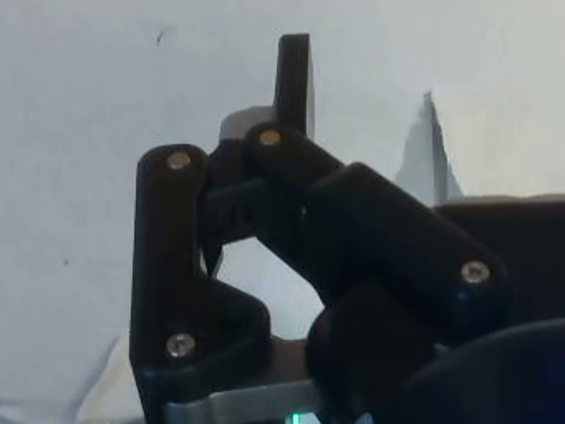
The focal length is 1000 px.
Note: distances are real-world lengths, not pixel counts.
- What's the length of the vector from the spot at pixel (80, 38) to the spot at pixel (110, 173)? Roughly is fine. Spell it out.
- One hundred five millimetres
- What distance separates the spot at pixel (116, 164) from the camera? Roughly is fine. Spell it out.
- Six hundred thirty-seven millimetres
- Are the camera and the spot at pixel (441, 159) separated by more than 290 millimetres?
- Yes
